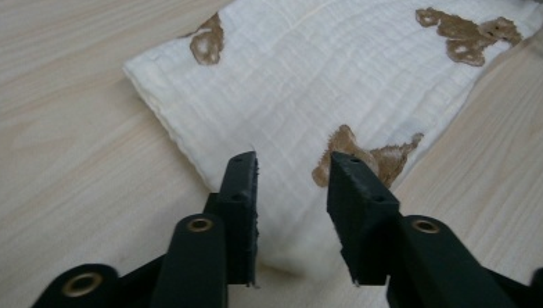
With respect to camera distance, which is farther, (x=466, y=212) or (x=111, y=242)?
(x=466, y=212)

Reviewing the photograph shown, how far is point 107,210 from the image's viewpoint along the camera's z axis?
0.134 meters

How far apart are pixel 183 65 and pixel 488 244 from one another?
0.192 metres

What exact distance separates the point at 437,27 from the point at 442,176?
13.3 centimetres

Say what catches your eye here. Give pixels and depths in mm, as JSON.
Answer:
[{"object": "cloth", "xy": [333, 75], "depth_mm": 194}]

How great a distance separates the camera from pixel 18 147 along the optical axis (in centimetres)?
14.1

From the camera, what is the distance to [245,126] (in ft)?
0.543

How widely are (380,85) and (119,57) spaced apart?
0.162 meters

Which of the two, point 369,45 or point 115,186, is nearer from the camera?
point 115,186

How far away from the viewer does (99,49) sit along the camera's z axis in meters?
0.177

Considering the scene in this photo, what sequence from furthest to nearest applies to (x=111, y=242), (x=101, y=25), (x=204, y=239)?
(x=101, y=25) > (x=111, y=242) > (x=204, y=239)

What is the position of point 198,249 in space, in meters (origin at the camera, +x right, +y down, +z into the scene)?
(-0.015, 0.020, 0.062)

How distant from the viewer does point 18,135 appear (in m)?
0.144

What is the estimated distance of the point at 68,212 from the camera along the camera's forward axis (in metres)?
0.131

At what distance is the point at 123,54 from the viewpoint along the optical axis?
0.584 ft

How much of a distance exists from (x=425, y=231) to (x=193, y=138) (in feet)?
0.397

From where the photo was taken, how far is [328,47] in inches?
8.11

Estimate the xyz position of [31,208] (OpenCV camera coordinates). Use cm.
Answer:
(-10.6, 2.4, 12.9)
